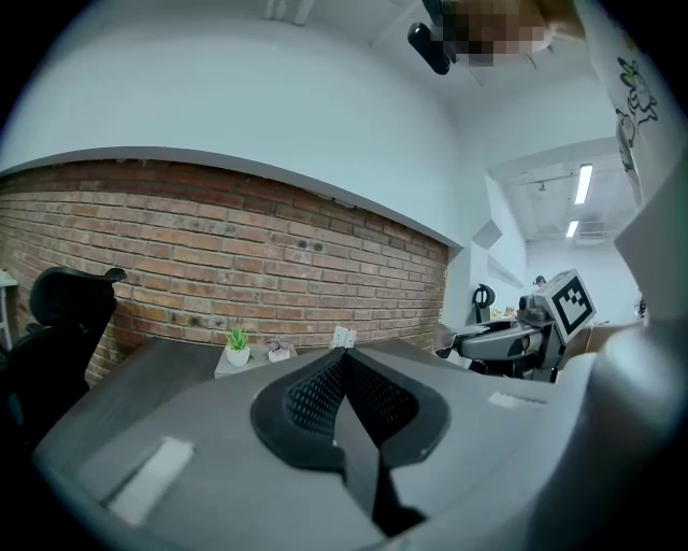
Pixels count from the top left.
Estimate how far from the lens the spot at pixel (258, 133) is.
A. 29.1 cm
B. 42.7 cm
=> B
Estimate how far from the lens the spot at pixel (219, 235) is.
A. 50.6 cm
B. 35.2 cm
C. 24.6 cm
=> A
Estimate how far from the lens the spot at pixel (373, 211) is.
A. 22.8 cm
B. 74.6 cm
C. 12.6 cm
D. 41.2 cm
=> B
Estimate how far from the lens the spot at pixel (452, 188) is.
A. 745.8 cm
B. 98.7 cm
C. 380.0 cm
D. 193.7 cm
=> B
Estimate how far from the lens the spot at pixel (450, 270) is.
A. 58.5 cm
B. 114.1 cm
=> B
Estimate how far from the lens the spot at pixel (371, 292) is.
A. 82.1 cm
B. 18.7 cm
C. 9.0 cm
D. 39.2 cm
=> A
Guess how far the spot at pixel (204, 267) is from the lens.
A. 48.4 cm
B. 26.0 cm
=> A
